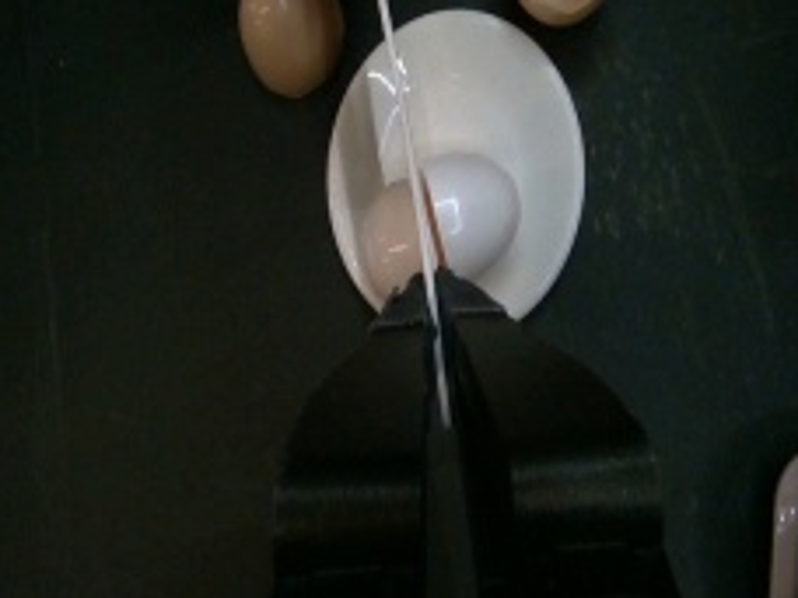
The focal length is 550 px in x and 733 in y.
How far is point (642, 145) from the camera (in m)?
0.22
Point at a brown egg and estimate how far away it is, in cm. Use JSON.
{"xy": [288, 15], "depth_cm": 21.9}
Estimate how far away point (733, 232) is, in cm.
20.6
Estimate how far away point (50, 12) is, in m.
0.27
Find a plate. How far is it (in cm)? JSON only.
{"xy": [477, 82], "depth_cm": 22.2}
